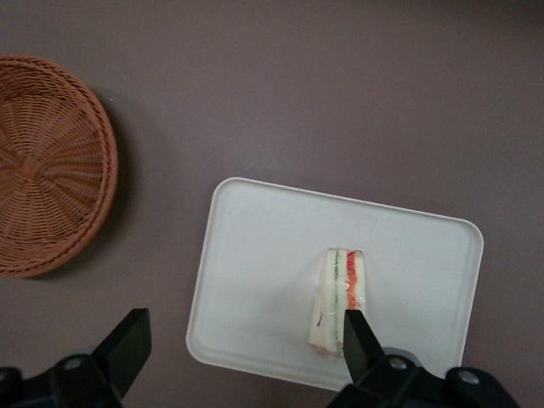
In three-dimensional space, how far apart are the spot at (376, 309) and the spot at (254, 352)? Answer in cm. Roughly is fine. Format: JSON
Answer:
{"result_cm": 18}
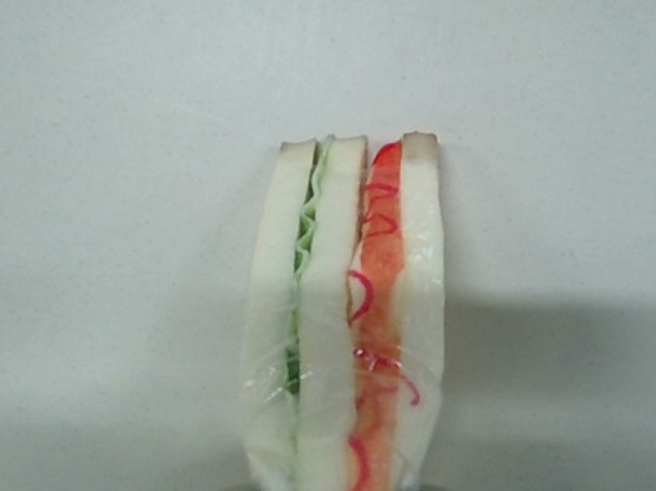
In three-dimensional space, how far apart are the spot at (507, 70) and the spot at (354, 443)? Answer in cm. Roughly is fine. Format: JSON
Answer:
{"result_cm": 13}
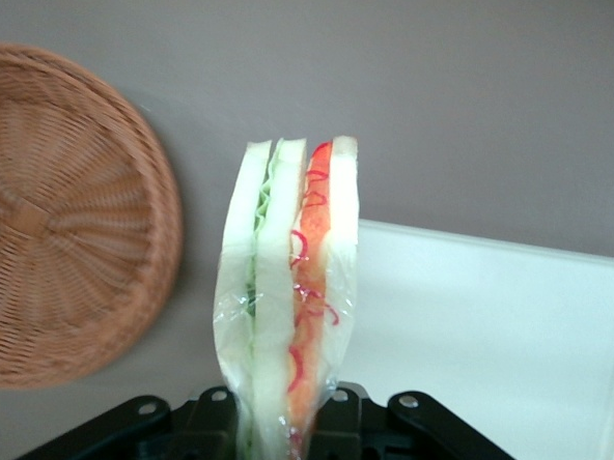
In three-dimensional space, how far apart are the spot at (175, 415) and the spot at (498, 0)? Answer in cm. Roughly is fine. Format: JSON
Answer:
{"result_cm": 47}
